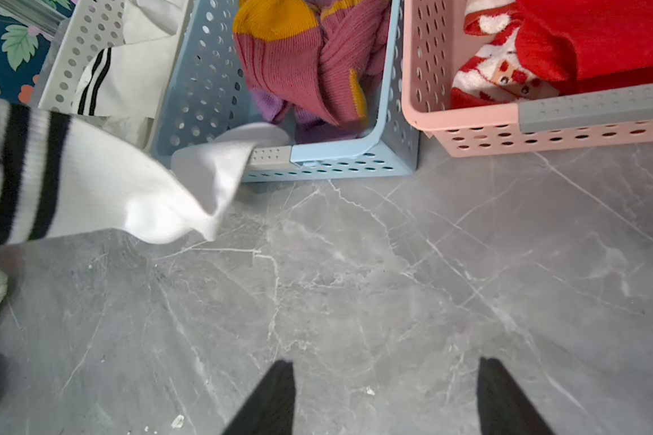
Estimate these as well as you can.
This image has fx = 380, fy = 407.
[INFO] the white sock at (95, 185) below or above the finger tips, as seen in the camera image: above
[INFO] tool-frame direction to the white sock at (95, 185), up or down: down
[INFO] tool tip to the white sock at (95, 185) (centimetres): 20.7
